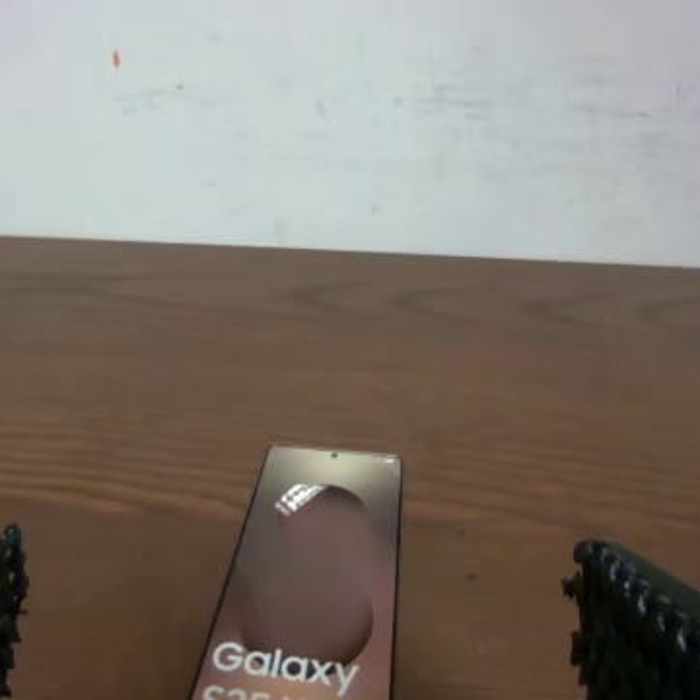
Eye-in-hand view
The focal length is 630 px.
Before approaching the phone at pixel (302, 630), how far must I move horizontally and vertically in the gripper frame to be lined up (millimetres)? 5 millimetres to the left, 146 millimetres down
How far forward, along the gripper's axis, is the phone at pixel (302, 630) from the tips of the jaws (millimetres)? 112 millimetres
